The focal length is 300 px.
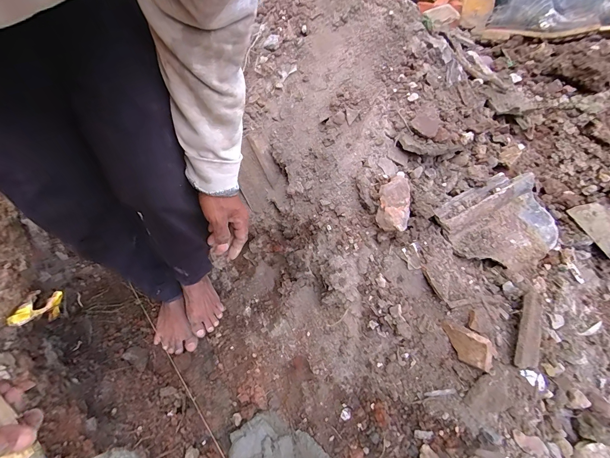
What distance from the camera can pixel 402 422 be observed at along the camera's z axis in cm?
62.2

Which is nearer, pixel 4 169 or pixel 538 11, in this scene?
pixel 4 169

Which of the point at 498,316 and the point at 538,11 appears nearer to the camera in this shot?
the point at 498,316

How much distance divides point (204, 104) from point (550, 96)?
83.1cm

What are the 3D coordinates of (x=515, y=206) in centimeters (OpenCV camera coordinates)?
(48.8, -5.2, 68.4)

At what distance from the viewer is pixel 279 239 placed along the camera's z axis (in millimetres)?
761

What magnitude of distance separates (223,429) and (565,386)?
2.482 feet

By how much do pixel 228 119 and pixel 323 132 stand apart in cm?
30.1

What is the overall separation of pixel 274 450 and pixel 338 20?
0.941 meters

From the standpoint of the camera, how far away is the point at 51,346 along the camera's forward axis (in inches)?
24.28

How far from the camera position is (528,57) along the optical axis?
82.0 centimetres

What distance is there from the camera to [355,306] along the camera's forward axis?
25.70 inches

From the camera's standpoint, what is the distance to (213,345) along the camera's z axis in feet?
2.596

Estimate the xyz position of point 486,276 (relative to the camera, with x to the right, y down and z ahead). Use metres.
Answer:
(0.408, 0.106, 0.665)

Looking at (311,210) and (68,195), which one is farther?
(311,210)

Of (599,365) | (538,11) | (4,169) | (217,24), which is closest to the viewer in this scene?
(217,24)

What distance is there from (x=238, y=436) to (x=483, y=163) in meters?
0.798

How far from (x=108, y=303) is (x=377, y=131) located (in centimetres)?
81.9

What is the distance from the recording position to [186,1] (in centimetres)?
29.1

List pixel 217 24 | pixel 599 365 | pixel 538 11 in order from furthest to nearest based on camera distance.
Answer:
1. pixel 538 11
2. pixel 599 365
3. pixel 217 24

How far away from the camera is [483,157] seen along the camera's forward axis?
0.648 meters

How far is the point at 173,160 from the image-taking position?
0.415 meters

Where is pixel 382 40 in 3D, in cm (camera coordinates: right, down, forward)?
(16.3, -39.7, 62.2)
